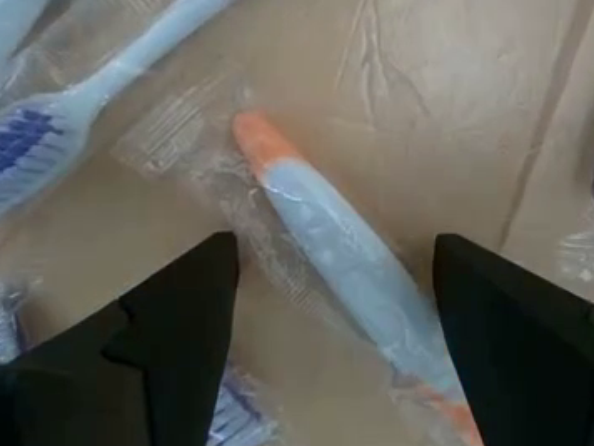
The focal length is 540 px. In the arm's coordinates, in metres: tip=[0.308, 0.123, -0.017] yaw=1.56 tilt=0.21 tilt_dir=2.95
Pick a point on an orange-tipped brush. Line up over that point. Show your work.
Orange-tipped brush: at (324, 236)
Going straight down, the gripper lands at: (335, 255)
Error right in the image ≈ -0.003 m
Error up in the image ≈ 0.007 m
Image right, in the arm's axes = (cos(yaw), sin(yaw)) = (cos(1.56), sin(1.56)) = (0.011, 1.000)
Image up, in the arm's axes = (-sin(yaw), cos(yaw)) = (-1.000, 0.011)
Move = error right × image right + error up × image up = -0.003 × (0.011, 1.000) + 0.007 × (-1.000, 0.011) = (-0.007, -0.003) m
Goal = tip + move = (0.308, 0.123) + (-0.007, -0.003) = (0.301, 0.120) m
Length of the move = √((-0.007)² + (-0.003)²) = 0.008 m
Lined up before moving (within 0.02 m)? 0.008 < 0.02, so yes
